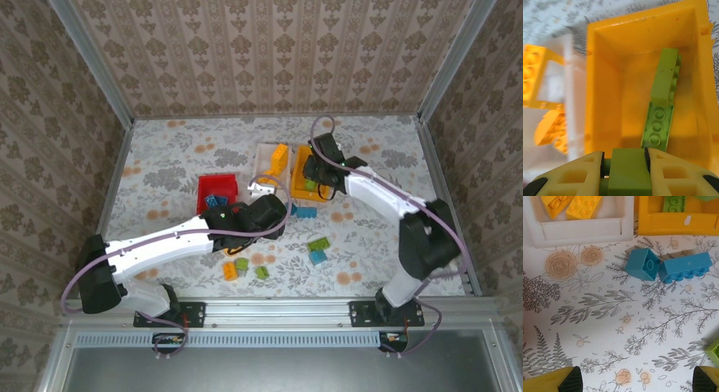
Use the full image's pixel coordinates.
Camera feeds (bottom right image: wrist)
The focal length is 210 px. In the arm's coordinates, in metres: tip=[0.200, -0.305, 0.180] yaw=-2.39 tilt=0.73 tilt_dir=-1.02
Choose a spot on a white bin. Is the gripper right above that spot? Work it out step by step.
White bin: at (572, 225)
Where the gripper would land: (612, 363)
Gap right in the picture: about -0.052 m
Gap up in the picture: about 0.155 m
Picture right, in the arm's axes = (cos(yaw), sin(yaw)) = (cos(-2.39), sin(-2.39)) = (-0.731, -0.683)
Picture up, in the arm's axes = (-sin(yaw), cos(yaw)) = (0.683, -0.731)
Move = gap right * picture right + gap up * picture up = -0.052 * (-0.731, -0.683) + 0.155 * (0.683, -0.731) = (0.144, -0.078) m
Target = tip + move = (0.200, -0.305) + (0.144, -0.078) = (0.344, -0.383) m
Distance to move = sqrt(0.144^2 + (-0.078)^2) = 0.164 m
Lined up (within 0.02 m)? 0.164 >= 0.02, so no
